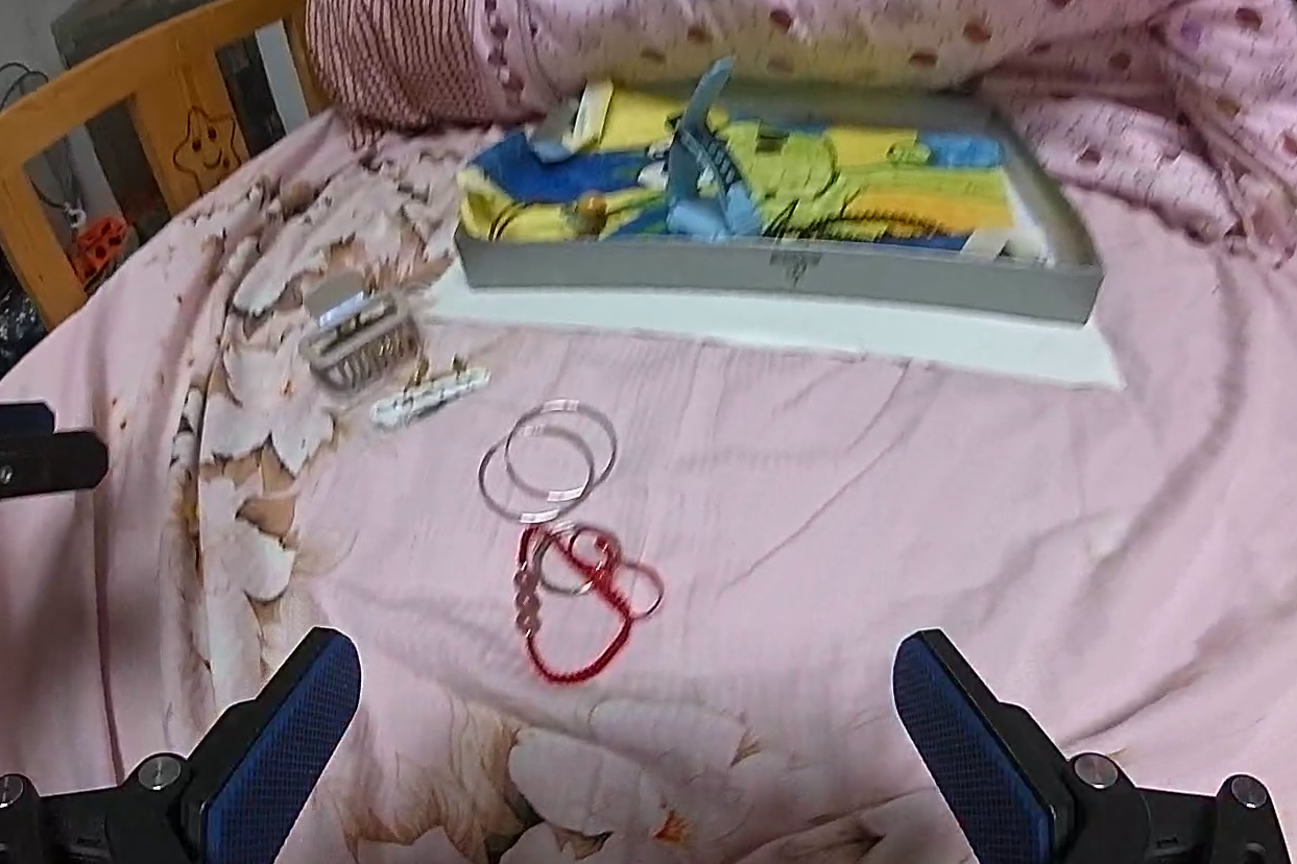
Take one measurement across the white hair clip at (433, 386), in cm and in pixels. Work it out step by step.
True size ≈ 5.4 cm
Endpoints: (371, 417), (475, 367)
Size in pixels = √((475 − 371)² + (417 − 367)²) = 115 px
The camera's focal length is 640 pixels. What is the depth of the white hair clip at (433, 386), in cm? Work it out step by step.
Distance = focal length × true size / size in pixels = 640 × 5.4 / 115 = 30.1 cm
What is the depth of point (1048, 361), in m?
0.252
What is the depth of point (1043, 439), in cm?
22.1
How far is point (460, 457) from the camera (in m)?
0.255
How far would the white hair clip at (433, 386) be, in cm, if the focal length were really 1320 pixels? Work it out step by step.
Distance = focal length × true size / size in pixels = 1320 × 5.4 / 115 = 62.0 cm
